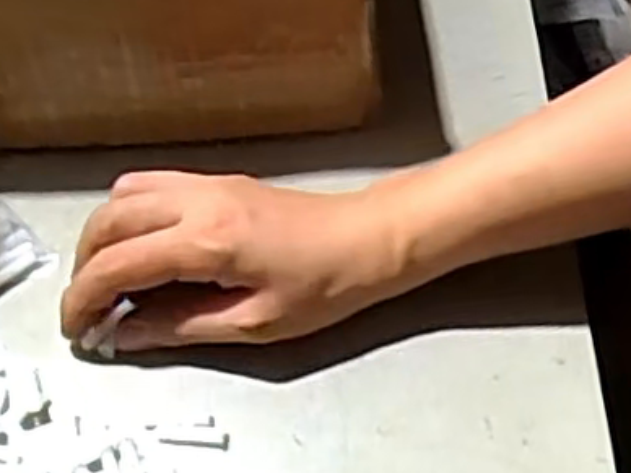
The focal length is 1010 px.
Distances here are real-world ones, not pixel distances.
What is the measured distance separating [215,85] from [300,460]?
19.5 centimetres

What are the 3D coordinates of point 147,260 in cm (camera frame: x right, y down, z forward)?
(-7.0, 1.0, 41.9)

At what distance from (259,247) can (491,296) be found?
109 mm

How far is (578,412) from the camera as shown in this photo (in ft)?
1.413

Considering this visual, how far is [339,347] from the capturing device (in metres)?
0.449

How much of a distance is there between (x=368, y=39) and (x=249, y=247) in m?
0.137

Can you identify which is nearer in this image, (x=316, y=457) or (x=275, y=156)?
(x=316, y=457)

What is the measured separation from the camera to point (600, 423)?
1.393 feet

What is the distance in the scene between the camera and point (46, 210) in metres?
0.508

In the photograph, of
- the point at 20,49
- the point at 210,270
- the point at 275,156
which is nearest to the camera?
the point at 210,270

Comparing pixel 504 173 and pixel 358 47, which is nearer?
pixel 504 173

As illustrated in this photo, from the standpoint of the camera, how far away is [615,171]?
404 millimetres

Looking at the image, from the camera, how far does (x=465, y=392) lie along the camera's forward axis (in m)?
0.440

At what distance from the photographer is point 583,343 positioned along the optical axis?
17.69 inches

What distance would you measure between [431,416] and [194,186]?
0.463 ft

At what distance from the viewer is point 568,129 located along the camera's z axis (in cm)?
41.7

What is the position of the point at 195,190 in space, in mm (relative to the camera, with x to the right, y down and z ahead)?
(-52, -20, 435)

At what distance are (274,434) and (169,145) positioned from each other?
0.179 m

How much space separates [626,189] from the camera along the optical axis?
407 mm

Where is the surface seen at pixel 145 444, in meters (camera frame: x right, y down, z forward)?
(-0.072, 0.087, 0.428)

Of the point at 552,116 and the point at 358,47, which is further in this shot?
the point at 358,47

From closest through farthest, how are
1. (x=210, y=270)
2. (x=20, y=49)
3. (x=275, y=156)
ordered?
(x=210, y=270) → (x=20, y=49) → (x=275, y=156)

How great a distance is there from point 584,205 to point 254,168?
0.177 meters
